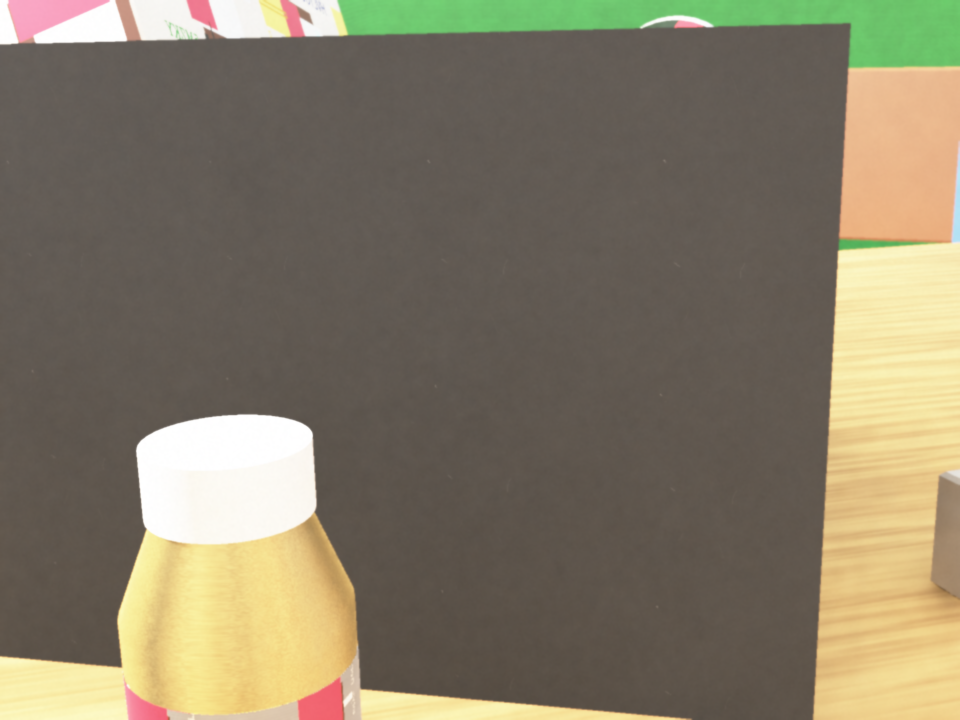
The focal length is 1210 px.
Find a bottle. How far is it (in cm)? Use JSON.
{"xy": [236, 581], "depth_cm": 20.2}
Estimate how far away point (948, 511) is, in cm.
36.9
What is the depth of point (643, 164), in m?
0.275
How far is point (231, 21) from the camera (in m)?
0.398
